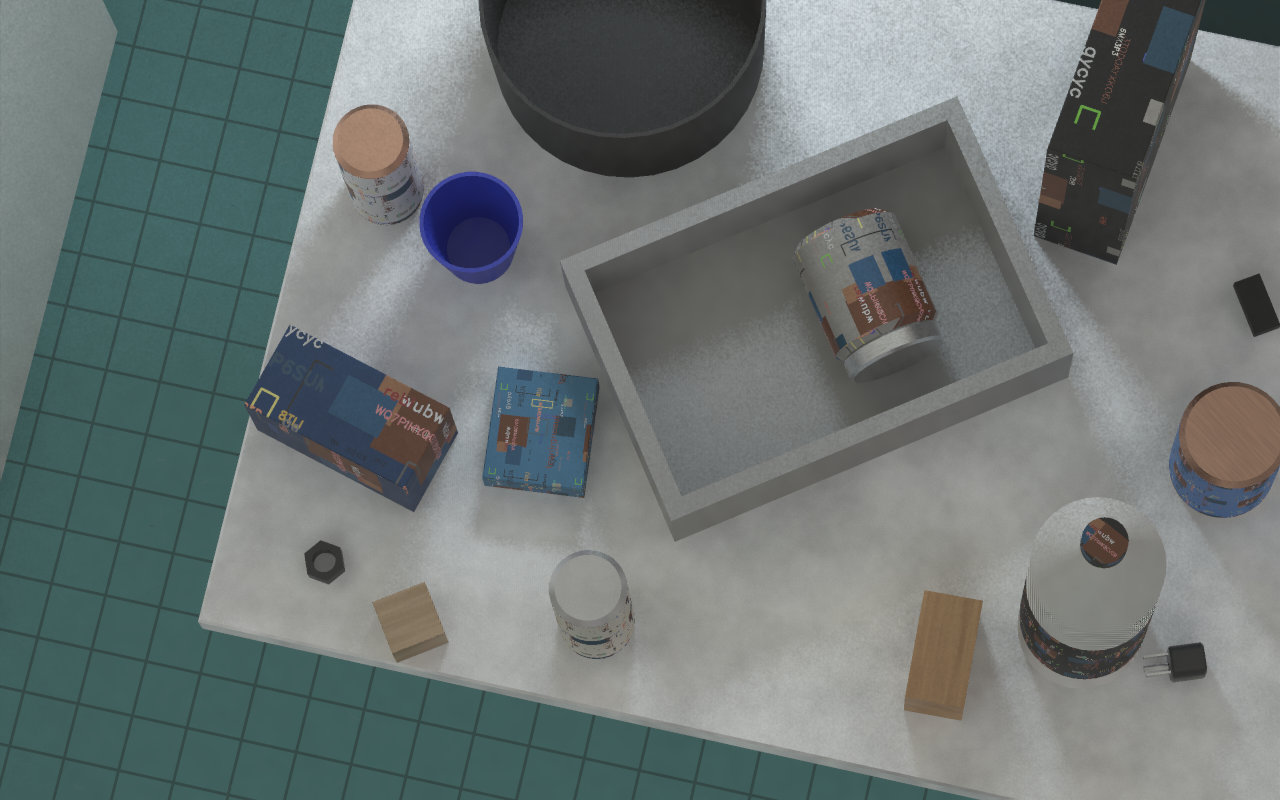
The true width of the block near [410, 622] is 0.04 m.
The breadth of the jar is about 0.08 m.
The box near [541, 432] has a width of 0.07 m.
